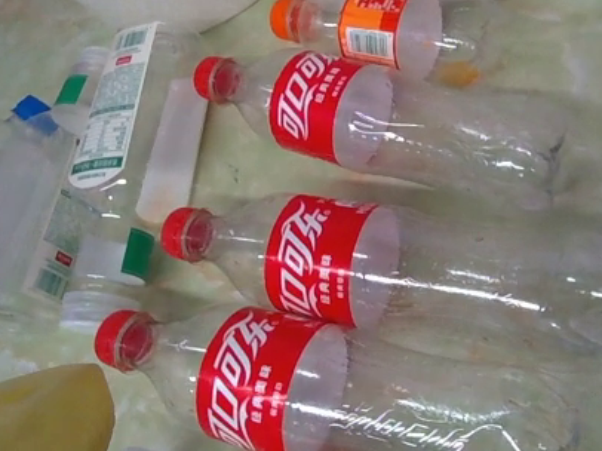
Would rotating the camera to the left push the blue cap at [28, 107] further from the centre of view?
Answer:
no
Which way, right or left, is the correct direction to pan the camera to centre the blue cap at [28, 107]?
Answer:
left
